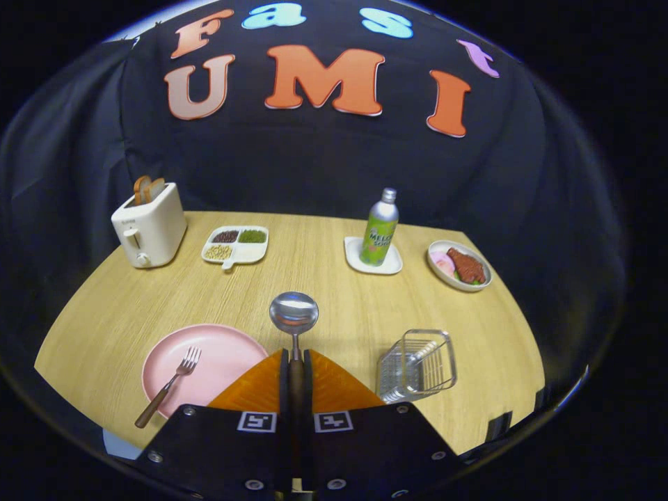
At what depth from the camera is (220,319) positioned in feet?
1.14

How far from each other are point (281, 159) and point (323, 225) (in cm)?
28.2

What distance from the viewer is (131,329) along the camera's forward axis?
0.27m

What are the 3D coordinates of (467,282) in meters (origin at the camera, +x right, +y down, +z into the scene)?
(0.328, 0.081, 0.478)

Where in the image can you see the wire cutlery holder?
[417, 364]

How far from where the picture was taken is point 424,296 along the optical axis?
0.46 m

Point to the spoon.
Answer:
(294,314)

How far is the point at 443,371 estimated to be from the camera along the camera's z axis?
11.76 inches

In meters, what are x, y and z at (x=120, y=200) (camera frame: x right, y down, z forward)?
(-0.874, -0.265, 0.613)

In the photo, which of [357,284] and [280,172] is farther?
[280,172]

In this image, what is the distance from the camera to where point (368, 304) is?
426mm

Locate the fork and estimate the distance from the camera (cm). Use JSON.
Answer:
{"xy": [169, 385], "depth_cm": 19.7}

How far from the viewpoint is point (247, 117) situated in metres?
0.56

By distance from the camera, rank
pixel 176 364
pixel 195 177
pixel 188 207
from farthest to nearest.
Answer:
1. pixel 188 207
2. pixel 195 177
3. pixel 176 364

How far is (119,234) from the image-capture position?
0.33 m

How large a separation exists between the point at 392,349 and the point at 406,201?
606 millimetres

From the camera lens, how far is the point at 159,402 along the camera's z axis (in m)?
0.16

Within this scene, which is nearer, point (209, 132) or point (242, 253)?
point (242, 253)

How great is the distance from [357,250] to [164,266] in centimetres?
48.3

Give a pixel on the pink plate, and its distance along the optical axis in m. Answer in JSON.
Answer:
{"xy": [221, 355], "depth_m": 0.281}

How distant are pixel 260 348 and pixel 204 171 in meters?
0.74
